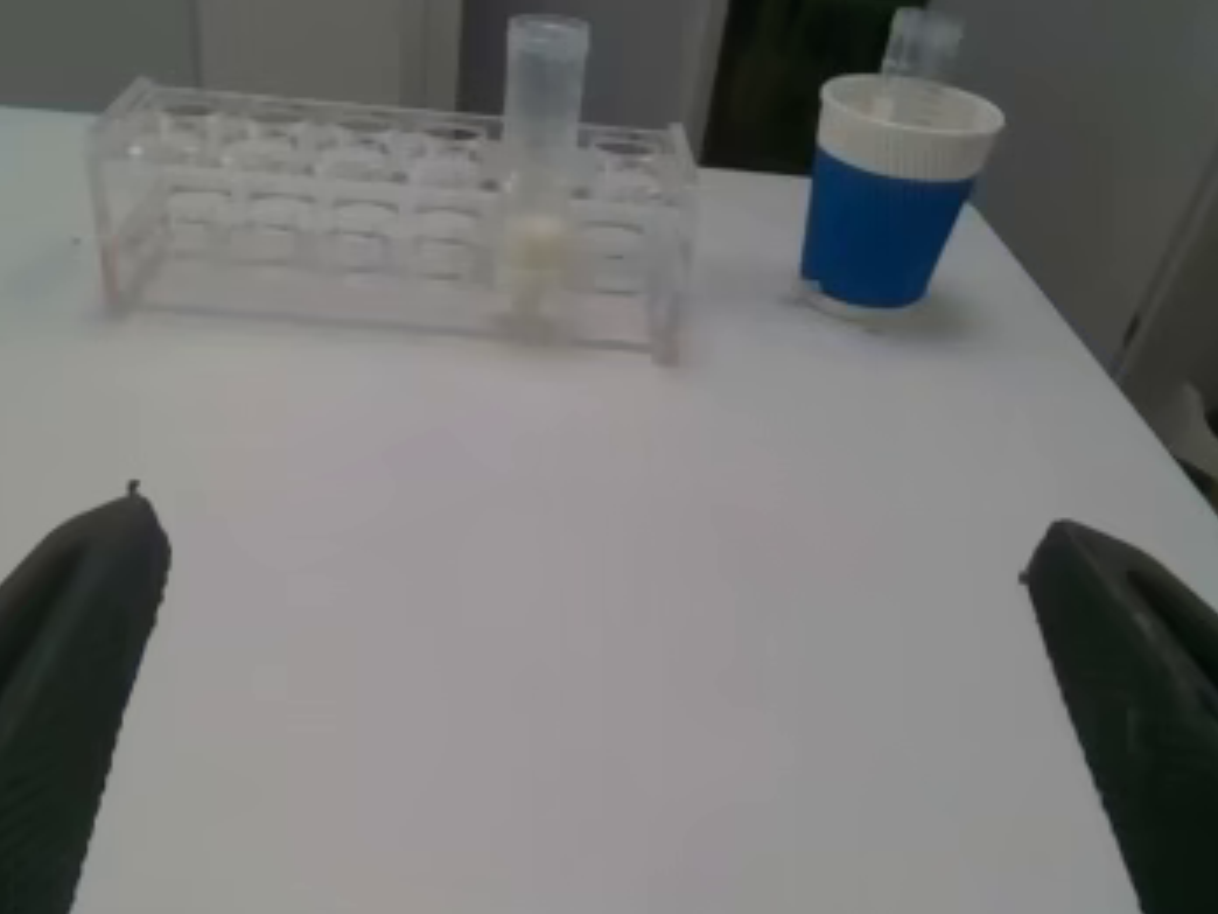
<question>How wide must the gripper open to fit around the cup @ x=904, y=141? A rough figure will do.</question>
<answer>6 centimetres</answer>
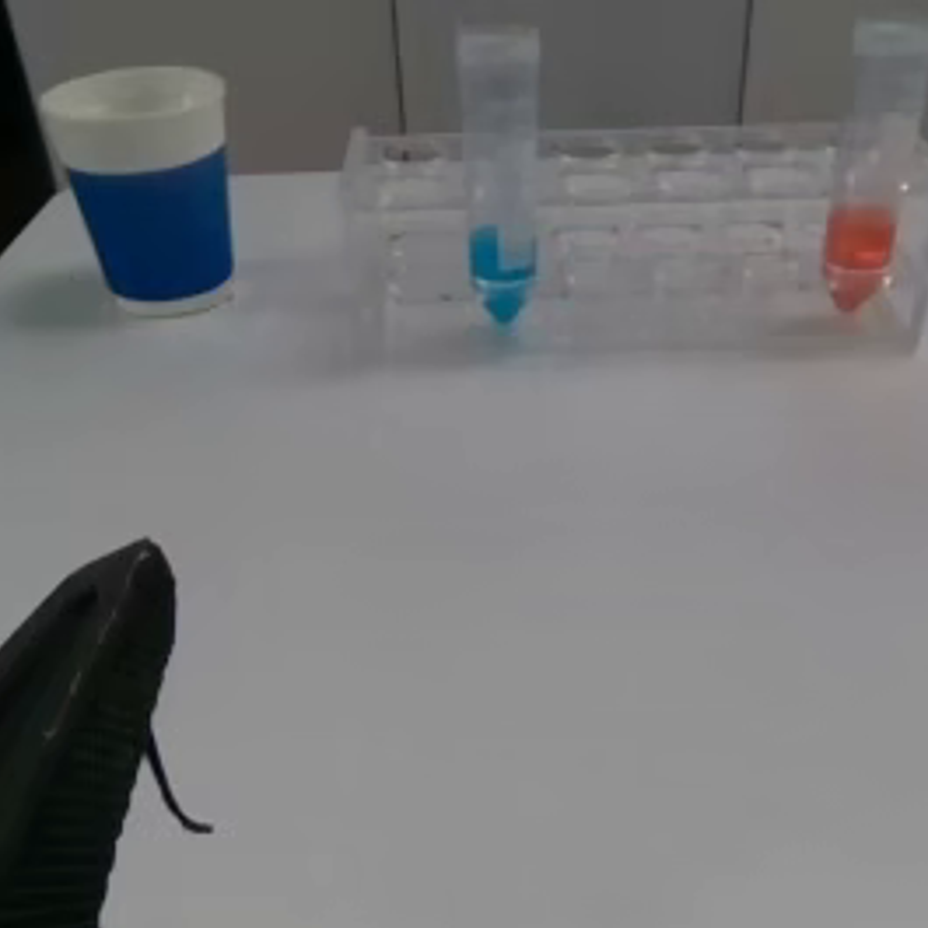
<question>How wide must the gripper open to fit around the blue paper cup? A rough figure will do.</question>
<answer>6 centimetres</answer>
